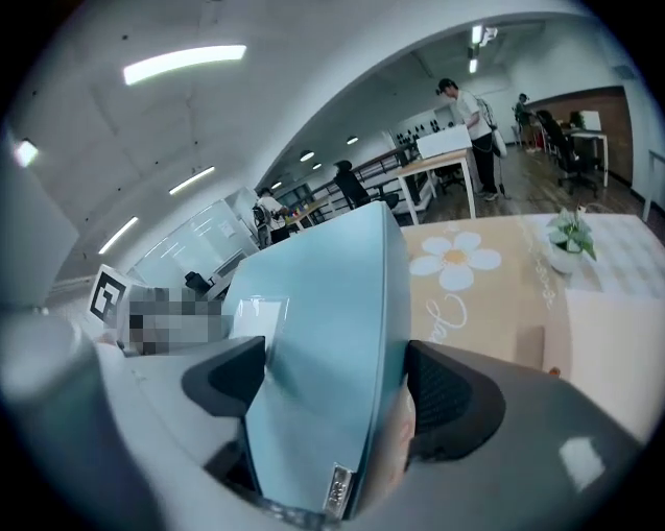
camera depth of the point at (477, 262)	22 cm.
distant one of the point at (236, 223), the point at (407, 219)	The point at (236, 223).
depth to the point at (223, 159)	382 cm.
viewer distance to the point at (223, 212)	414 cm.
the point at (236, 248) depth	445 cm.
